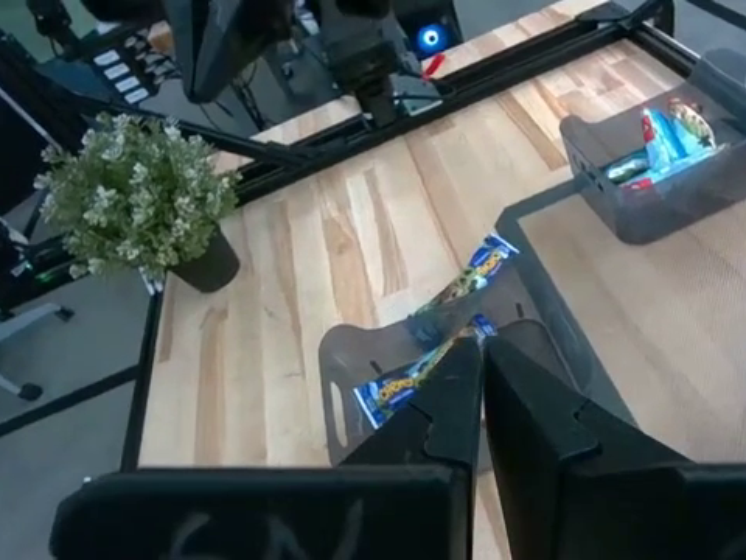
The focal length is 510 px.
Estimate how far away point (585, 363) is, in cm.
42.5
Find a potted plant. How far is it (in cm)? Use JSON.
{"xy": [139, 201], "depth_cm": 48.1}
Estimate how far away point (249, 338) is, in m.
0.565
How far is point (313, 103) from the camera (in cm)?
256.1
